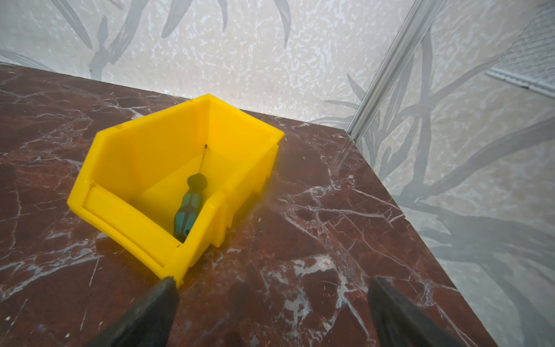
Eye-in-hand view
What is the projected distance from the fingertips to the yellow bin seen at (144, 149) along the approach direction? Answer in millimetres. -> 137 millimeters
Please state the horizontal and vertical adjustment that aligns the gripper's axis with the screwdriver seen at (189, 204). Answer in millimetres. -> Left: 87 millimeters, down: 28 millimeters
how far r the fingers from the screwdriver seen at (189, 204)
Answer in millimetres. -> 138 millimeters
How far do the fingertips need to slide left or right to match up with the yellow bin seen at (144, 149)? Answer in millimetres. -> Left: 142 millimeters
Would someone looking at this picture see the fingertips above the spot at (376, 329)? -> Yes
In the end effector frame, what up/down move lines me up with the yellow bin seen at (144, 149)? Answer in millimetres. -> Up: 15 millimeters
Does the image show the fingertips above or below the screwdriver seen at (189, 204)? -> Below
